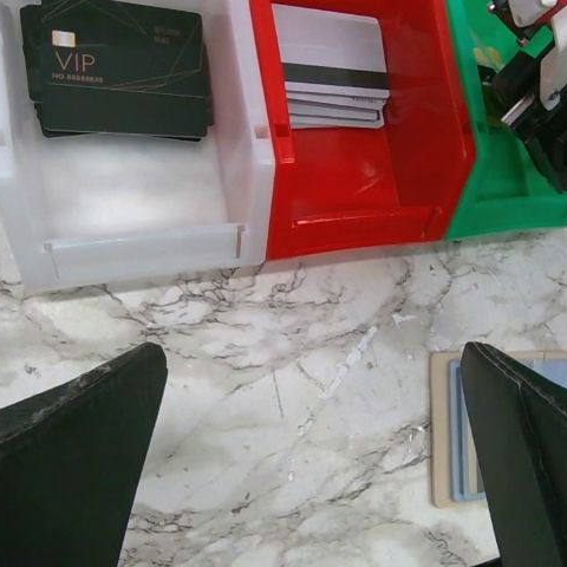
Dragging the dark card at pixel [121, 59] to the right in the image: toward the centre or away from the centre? Toward the centre.
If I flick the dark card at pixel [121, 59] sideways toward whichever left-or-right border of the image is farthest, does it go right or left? Right.
